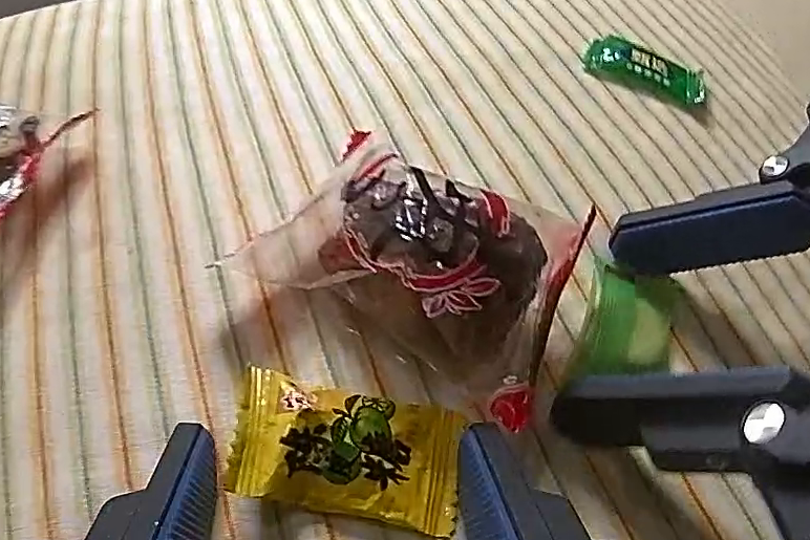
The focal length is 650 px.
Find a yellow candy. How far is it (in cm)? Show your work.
Location: (323, 449)
Opposite edges: (337, 511), (362, 394)
Size in the image = sqrt((362 - 337)^2 + (511 - 394)^2) = 120 px
Actual size ≈ 2.4 cm
Distance = focal length * actual size / size in the image = 650 * 2.4 / 120 = 13.0 cm
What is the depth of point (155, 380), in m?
0.137
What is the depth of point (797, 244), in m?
0.125
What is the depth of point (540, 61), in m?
0.217
